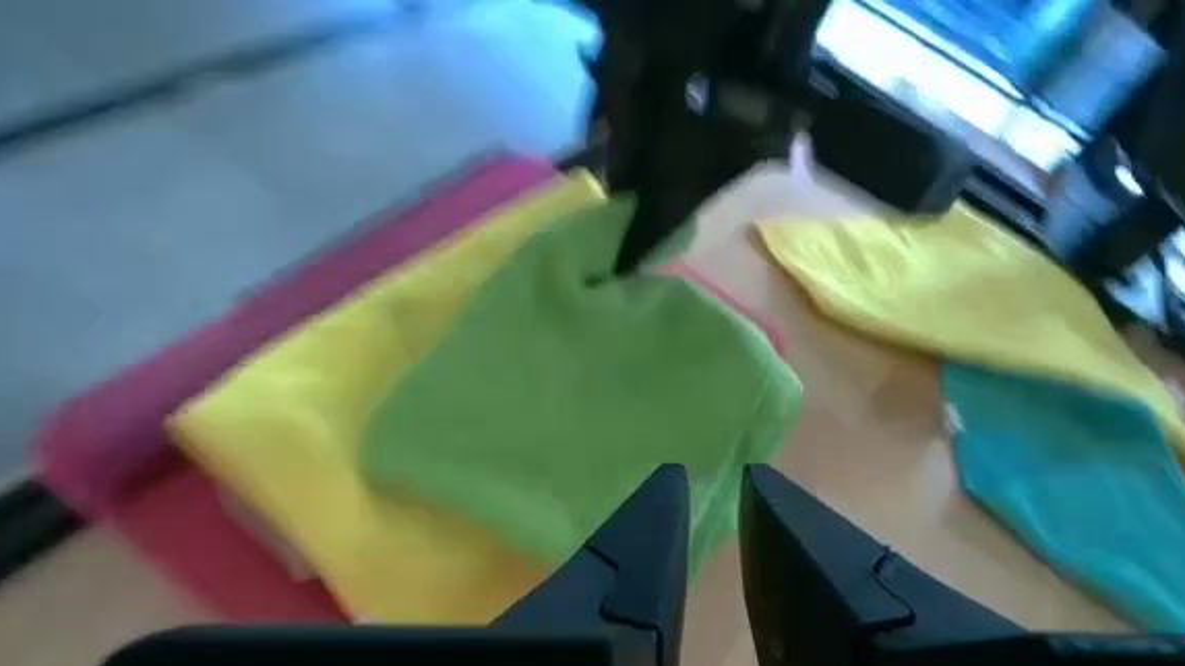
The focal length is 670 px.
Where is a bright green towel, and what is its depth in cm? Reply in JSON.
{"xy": [598, 375], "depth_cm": 27.8}
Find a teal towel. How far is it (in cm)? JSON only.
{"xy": [1068, 466], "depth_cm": 44.7}
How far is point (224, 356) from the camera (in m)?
0.264
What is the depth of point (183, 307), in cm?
122.5
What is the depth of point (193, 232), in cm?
133.7
